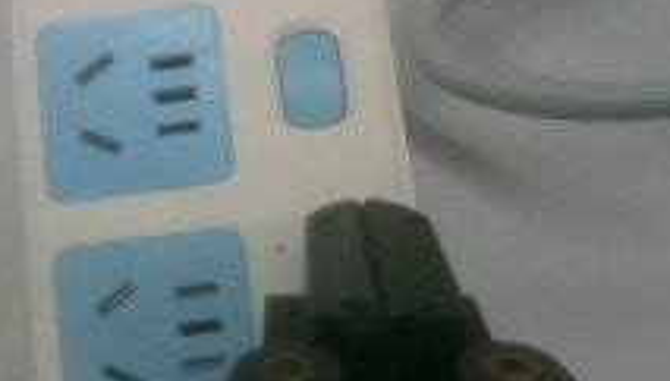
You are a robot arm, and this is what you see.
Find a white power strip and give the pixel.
(155, 70)
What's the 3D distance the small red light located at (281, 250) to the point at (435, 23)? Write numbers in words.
Five centimetres
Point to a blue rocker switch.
(312, 73)
